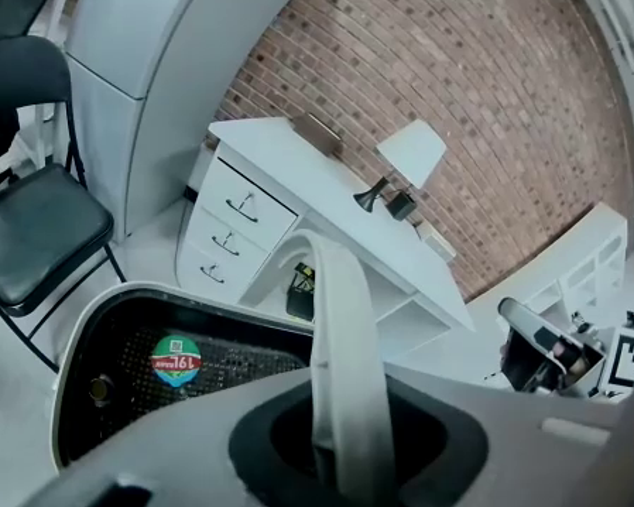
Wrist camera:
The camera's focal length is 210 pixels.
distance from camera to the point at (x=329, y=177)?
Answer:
77.6 cm
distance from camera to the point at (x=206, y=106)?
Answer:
82.0 cm
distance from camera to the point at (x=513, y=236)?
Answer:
107.9 cm
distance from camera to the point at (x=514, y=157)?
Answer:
81.6 cm
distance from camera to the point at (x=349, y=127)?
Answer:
94.5 cm
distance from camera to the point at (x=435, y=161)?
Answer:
62.9 cm
